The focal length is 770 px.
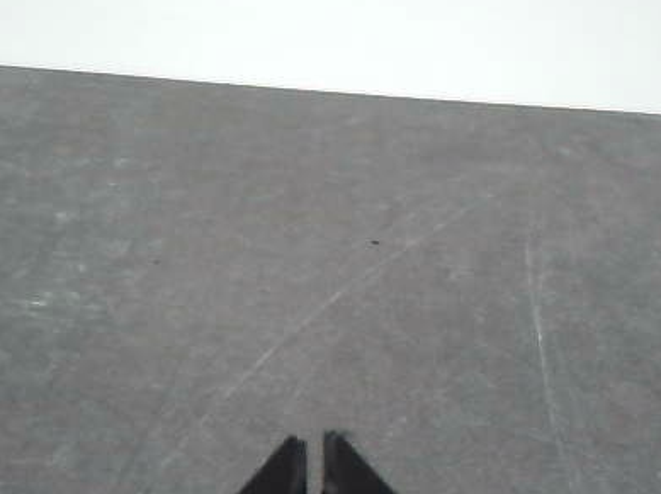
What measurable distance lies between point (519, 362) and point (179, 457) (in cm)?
17.2

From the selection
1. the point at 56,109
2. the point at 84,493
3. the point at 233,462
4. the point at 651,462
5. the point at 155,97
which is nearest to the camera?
the point at 84,493

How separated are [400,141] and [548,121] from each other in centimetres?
16.5

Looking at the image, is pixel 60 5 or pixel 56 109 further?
pixel 60 5

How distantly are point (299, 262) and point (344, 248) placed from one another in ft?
0.106

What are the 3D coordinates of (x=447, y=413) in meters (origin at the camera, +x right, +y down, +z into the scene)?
(0.051, 0.073, 0.336)

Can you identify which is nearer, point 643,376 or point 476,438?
point 476,438

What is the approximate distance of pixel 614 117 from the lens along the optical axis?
738 millimetres

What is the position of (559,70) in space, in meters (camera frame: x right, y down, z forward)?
(0.211, -0.162, 0.721)

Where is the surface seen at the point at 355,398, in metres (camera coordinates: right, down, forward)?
(0.011, 0.067, 0.339)

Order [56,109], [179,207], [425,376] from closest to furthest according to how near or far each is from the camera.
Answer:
1. [425,376]
2. [179,207]
3. [56,109]

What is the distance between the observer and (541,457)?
31.7cm

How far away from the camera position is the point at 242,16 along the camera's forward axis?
0.686 metres

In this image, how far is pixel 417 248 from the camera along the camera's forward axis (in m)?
0.468

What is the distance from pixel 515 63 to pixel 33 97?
0.425m

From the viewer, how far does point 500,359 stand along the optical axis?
376 mm

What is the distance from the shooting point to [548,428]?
33.4 cm

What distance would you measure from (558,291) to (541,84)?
13.52 inches

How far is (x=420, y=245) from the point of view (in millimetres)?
473

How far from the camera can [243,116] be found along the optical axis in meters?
0.645

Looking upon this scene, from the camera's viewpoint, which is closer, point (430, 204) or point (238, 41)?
point (430, 204)

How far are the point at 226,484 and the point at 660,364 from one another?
228 millimetres

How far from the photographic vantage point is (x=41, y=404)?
31.5 cm
